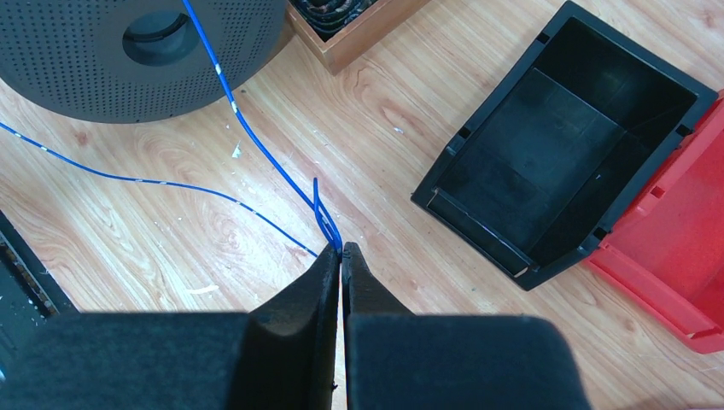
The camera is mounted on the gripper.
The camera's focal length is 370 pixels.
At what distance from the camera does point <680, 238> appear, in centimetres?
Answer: approximately 30.8 centimetres
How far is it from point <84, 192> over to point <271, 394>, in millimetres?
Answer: approximately 434 millimetres
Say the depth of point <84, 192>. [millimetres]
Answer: approximately 378 millimetres
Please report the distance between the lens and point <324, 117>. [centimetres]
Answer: approximately 35.7 centimetres
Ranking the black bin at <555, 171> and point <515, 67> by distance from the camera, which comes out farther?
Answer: the black bin at <555, 171>
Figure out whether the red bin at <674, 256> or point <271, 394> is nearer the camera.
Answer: point <271, 394>
